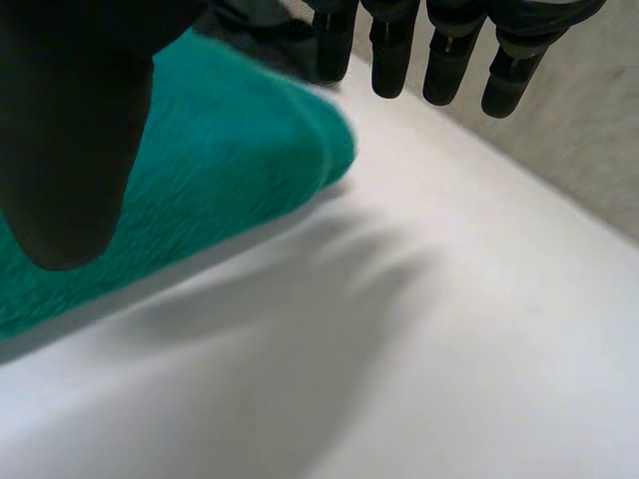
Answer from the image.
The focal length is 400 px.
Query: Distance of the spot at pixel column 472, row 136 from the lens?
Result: Estimated at 59.2 centimetres.
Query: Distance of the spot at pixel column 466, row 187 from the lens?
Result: Estimated at 38.5 centimetres.
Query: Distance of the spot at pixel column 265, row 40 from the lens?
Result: Estimated at 43.7 centimetres.
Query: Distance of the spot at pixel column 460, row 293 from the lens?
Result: Estimated at 23.6 centimetres.
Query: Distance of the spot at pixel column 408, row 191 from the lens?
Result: Estimated at 31.7 centimetres.
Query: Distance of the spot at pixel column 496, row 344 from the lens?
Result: Estimated at 21.3 centimetres.
